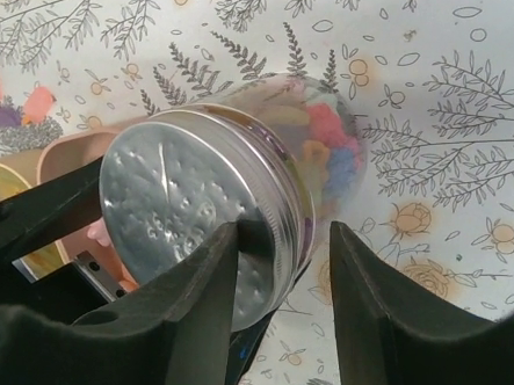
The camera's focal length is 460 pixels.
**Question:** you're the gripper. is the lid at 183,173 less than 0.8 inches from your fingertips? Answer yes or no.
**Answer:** No

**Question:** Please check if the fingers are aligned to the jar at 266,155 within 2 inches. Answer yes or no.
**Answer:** Yes

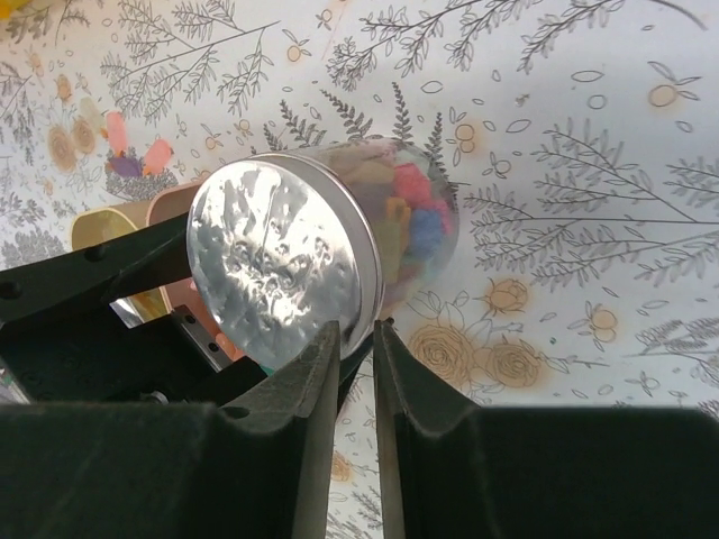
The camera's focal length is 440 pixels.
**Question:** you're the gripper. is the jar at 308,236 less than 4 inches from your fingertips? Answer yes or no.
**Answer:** Yes

